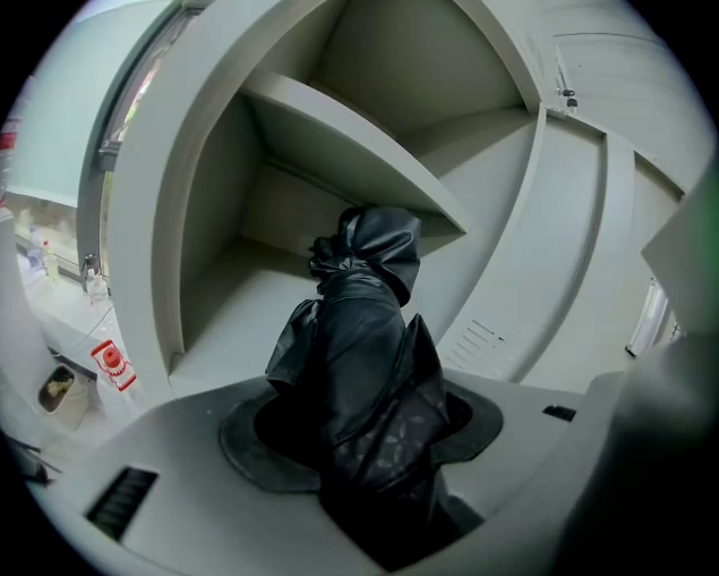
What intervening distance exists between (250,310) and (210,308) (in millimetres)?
47

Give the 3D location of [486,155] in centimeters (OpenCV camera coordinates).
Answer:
(19.2, -20.0, 18.3)

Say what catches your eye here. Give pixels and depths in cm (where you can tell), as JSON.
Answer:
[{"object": "folded black umbrella", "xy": [361, 362]}, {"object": "shelf", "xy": [359, 152], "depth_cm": 12.3}]

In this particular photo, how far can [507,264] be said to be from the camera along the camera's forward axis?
15.6 centimetres

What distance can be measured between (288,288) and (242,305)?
10.0 cm

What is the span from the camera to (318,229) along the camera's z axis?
451 mm

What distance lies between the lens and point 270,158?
305 millimetres

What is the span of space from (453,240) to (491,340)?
139mm

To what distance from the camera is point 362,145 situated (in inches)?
4.28

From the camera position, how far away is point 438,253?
0.23 meters

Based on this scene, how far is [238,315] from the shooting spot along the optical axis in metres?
0.17

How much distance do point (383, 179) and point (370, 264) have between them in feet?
0.38

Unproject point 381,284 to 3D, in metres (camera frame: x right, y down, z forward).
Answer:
(0.016, -0.003, 0.123)

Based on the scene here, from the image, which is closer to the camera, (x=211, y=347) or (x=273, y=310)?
(x=211, y=347)

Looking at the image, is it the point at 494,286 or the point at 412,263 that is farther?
the point at 494,286

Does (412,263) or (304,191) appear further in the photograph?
(304,191)

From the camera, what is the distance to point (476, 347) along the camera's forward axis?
0.565ft

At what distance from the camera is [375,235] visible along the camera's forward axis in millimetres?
123
